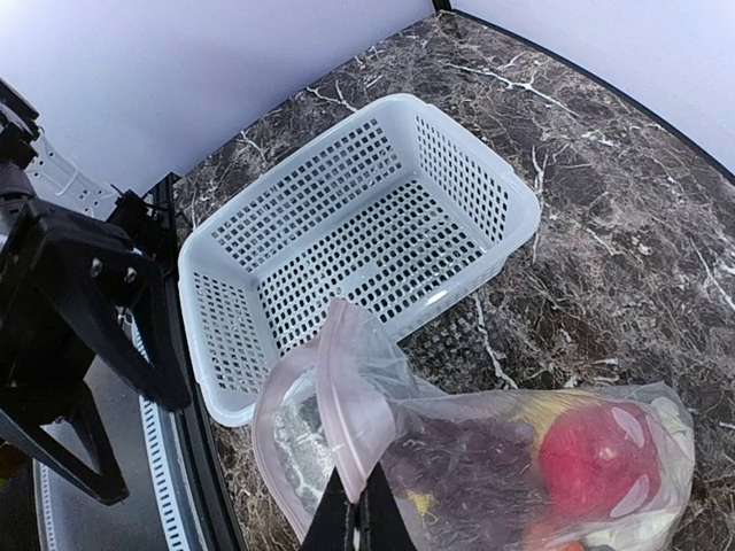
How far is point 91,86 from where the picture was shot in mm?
581

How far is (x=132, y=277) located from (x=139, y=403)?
46.2cm

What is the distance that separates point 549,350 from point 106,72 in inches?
33.01

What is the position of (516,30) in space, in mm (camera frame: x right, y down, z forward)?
(290, -448, 580)

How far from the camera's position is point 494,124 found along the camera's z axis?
49.1 centimetres

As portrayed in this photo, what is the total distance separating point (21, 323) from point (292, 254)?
39.6 centimetres

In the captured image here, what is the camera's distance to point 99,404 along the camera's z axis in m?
0.550

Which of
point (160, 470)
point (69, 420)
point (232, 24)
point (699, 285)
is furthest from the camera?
point (232, 24)

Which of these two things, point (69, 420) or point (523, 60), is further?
point (523, 60)

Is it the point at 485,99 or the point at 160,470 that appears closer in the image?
the point at 160,470

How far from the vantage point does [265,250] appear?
50.1cm

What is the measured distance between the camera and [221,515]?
38.3cm

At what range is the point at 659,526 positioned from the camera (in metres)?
0.183

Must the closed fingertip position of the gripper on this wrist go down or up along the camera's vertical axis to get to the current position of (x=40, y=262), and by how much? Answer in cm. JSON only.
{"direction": "up", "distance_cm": 5.7}

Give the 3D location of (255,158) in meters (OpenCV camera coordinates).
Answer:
(-0.183, -0.212, 0.675)

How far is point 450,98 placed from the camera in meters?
0.550

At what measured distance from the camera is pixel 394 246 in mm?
455

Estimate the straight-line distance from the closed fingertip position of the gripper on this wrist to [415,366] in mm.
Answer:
299

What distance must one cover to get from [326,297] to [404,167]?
195 mm

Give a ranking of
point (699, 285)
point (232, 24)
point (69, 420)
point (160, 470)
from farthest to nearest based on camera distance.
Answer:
1. point (232, 24)
2. point (160, 470)
3. point (699, 285)
4. point (69, 420)

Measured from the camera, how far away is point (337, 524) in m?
0.066

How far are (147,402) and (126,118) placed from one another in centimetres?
55.4

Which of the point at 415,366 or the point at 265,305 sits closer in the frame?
the point at 415,366

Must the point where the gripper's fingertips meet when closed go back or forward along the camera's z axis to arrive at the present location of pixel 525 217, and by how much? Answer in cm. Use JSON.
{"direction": "forward", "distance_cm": 20.1}

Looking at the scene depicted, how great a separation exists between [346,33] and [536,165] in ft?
1.703

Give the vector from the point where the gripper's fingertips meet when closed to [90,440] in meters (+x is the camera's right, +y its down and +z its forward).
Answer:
(-0.122, 0.023, 0.047)

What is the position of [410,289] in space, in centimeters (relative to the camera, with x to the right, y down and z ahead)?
(5.8, 1.4, 42.0)
